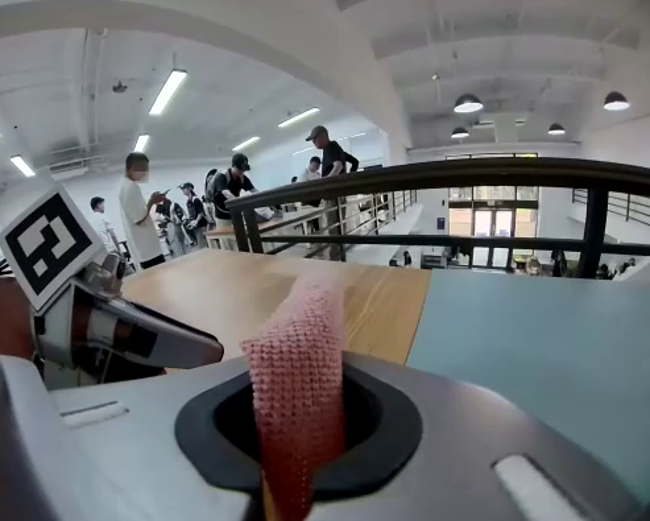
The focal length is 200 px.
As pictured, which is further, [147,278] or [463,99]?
[463,99]

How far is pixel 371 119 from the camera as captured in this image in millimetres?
3031

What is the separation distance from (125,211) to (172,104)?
4001 mm

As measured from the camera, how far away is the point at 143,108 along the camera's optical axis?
250.9 centimetres

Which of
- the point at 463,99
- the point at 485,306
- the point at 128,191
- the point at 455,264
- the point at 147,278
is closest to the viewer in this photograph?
the point at 485,306

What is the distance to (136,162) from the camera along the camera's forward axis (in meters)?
1.111

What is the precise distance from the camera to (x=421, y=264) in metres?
7.012

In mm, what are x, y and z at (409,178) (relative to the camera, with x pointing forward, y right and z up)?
(557, 259, 243)

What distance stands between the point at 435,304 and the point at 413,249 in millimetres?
7330

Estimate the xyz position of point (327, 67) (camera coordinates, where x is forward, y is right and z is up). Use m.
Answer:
(1.611, 0.081, 2.057)

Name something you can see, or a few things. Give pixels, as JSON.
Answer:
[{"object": "pink knitted cloth", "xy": [298, 367]}]

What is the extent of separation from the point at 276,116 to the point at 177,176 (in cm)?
347.9

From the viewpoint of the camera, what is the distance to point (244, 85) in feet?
10.277

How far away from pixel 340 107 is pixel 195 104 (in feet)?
11.972

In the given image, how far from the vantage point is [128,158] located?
107.5 cm

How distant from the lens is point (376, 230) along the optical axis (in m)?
3.311

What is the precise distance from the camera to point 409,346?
271 millimetres

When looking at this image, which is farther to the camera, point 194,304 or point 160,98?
point 160,98
